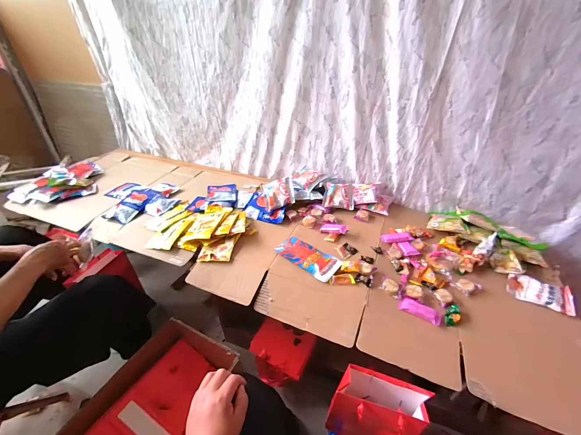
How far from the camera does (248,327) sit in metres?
0.976

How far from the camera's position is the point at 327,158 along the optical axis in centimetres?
104.1

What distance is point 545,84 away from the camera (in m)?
0.683

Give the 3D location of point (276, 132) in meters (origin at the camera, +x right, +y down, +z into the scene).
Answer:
(-0.060, -0.357, 1.078)

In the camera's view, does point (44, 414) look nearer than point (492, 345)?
No

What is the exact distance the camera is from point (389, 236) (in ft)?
2.791

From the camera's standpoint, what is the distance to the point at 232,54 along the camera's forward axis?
969 mm

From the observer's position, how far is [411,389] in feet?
1.924

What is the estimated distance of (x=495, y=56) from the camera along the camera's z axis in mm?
685

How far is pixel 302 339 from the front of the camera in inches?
35.31

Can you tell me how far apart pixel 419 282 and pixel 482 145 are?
0.479 m

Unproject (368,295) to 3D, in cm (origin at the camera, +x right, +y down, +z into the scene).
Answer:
(20.9, 20.9, 68.4)

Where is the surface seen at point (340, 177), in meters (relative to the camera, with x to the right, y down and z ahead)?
(0.208, -0.168, 1.062)

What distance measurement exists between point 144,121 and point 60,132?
2.435ft

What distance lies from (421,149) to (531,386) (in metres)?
0.708

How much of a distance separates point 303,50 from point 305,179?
44.0 cm

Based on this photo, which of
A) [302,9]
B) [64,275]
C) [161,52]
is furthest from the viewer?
[161,52]

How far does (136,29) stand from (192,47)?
24.3cm

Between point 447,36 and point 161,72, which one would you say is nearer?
point 447,36

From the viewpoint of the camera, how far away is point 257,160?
46.35 inches

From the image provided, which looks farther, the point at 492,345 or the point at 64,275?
the point at 64,275

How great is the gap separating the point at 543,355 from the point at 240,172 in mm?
1208

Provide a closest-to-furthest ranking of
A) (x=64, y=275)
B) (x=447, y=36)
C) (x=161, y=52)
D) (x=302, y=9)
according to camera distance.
(x=447, y=36), (x=302, y=9), (x=64, y=275), (x=161, y=52)
